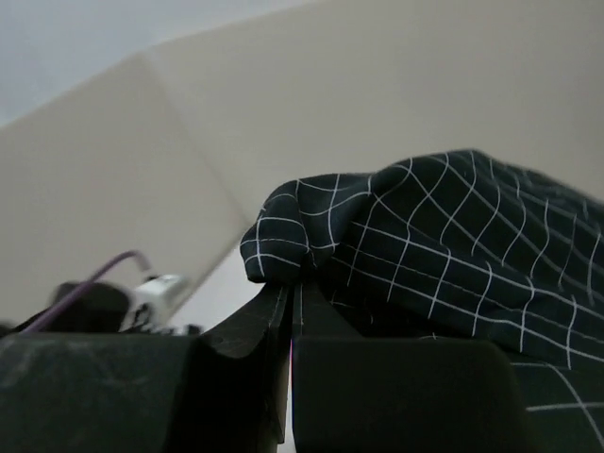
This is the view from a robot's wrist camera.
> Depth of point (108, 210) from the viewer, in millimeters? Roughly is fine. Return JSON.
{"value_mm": 797}
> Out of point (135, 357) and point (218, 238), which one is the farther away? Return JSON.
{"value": "point (218, 238)"}
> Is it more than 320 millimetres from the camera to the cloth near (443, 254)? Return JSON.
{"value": false}
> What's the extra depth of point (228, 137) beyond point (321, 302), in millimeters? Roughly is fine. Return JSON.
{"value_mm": 706}
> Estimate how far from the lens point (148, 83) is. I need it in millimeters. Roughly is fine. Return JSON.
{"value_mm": 825}
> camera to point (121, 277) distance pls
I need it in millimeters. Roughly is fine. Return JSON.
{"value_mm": 842}
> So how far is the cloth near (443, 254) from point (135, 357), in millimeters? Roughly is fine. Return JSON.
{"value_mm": 163}
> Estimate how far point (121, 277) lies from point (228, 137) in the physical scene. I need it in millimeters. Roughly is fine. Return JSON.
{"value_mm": 405}
